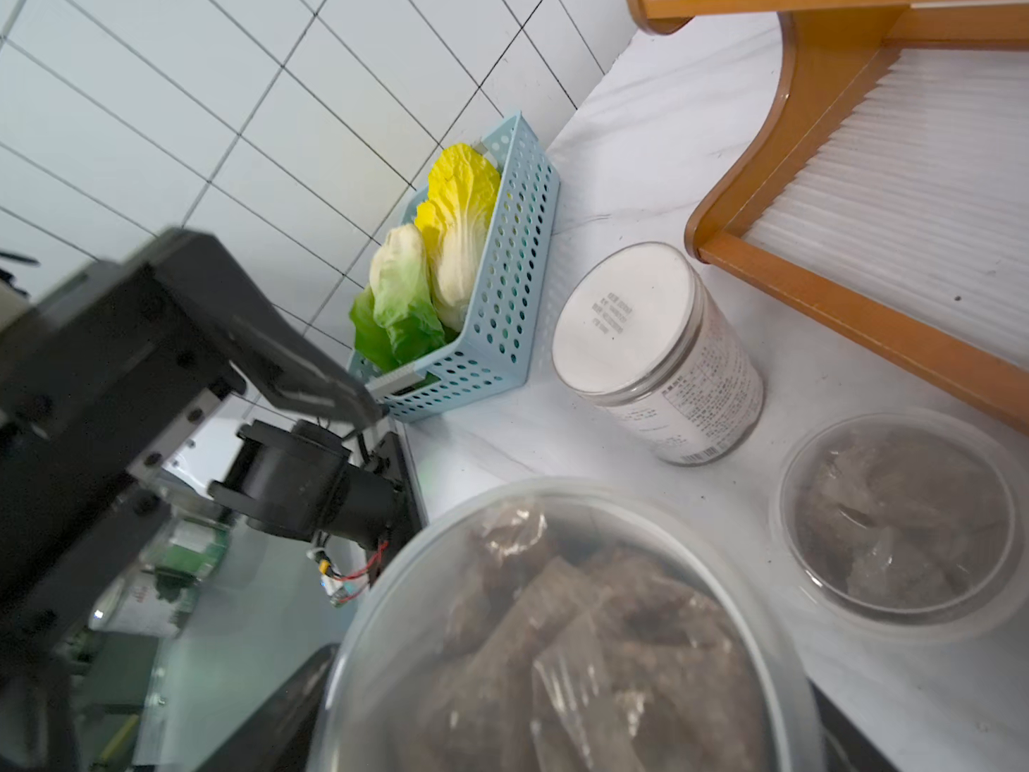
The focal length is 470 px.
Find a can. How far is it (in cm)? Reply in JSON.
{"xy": [649, 354], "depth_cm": 22.1}
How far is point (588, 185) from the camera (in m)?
0.519
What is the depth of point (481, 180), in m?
0.533
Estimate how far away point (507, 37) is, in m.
0.581
